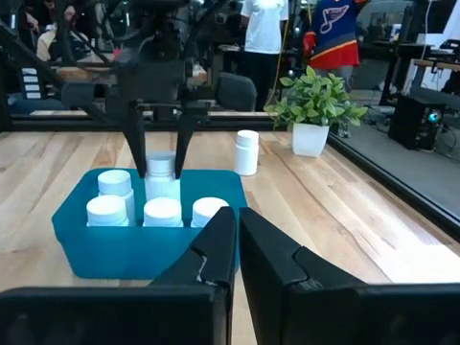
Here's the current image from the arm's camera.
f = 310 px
Input: I'm curious how wide the white pot at (309,134) is.
Output: roughly 6.4 centimeters
Input: i need the depth for the potted plant at (315,105)
Output: roughly 57.7 centimeters
